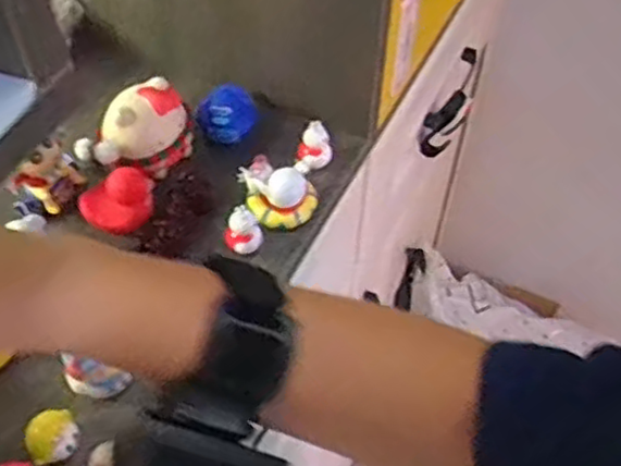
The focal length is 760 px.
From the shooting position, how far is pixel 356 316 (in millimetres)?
328

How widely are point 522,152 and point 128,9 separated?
0.667 m

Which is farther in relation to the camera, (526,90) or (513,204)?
(513,204)

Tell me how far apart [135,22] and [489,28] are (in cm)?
56.3

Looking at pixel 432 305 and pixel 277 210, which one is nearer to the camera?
pixel 277 210

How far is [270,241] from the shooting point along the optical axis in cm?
54.6

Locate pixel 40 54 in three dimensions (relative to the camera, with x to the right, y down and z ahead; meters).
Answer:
(-0.074, -0.049, 0.206)

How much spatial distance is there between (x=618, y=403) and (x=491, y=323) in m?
0.834

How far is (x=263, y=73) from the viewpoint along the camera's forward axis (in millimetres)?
595

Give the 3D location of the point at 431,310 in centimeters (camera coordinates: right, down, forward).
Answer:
(16.2, 10.5, 103.2)

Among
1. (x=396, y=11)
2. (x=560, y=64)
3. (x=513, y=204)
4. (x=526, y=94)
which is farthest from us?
(x=513, y=204)

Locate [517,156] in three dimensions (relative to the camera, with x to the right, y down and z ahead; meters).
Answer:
(0.297, -0.110, 1.109)

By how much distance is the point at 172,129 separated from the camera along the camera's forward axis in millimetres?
542

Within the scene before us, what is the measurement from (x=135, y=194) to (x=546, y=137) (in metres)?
0.682

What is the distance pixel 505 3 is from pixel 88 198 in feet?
2.125

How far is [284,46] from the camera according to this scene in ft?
1.861

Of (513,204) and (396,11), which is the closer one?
(396,11)

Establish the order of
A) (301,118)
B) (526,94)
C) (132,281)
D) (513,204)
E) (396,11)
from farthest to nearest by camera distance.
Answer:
(513,204) → (526,94) → (301,118) → (396,11) → (132,281)

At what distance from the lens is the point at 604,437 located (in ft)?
1.005

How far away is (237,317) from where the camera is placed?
0.936 ft

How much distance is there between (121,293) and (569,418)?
186mm

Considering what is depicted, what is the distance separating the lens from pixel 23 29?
0.197m

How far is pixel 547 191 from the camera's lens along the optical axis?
1110 millimetres
